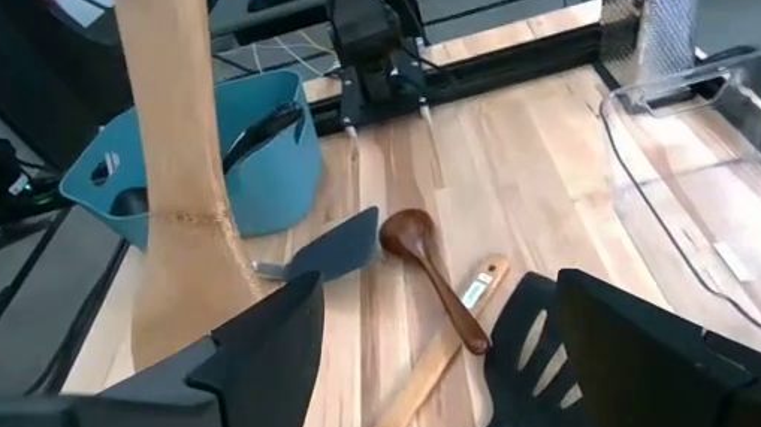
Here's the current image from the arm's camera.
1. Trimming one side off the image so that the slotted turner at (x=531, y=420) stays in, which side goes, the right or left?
Left
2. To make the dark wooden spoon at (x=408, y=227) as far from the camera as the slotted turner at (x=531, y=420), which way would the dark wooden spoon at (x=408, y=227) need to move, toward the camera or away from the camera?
Toward the camera
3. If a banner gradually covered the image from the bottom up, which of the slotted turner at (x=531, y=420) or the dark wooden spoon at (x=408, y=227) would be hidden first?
The slotted turner
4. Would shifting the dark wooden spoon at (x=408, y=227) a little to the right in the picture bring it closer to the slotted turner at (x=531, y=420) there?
Yes
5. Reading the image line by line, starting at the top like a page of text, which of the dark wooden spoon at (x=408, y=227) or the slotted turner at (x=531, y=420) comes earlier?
The dark wooden spoon
